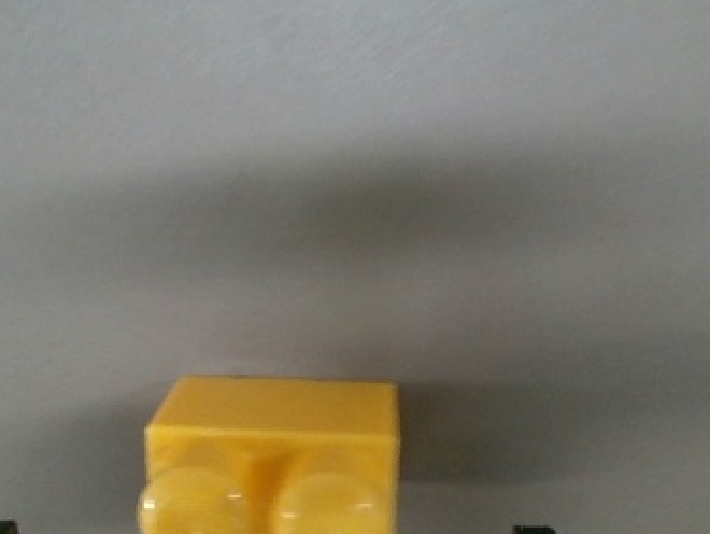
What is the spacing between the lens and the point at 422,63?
8.67 inches

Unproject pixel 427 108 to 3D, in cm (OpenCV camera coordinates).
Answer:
(1.9, -4.2, 22.3)

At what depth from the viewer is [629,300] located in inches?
9.18

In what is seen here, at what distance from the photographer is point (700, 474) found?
0.801ft

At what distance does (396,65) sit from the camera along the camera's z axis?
220mm

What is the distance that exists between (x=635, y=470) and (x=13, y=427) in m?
0.181

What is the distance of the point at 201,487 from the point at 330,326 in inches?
2.44

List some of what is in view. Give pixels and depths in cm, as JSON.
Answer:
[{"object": "yellow block", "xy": [270, 474], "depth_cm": 20.6}]

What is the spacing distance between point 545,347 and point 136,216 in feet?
0.393

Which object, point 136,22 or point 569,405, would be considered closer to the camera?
point 136,22

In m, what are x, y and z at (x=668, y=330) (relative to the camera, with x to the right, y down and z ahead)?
(0.086, 0.017, 0.235)

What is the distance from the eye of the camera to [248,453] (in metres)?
0.206

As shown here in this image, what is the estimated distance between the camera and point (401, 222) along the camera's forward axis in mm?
230

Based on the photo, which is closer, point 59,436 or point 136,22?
point 136,22

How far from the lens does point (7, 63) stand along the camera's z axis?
0.221 m

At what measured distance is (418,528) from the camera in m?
0.249

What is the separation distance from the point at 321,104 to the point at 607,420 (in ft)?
0.394

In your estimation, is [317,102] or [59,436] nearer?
[317,102]
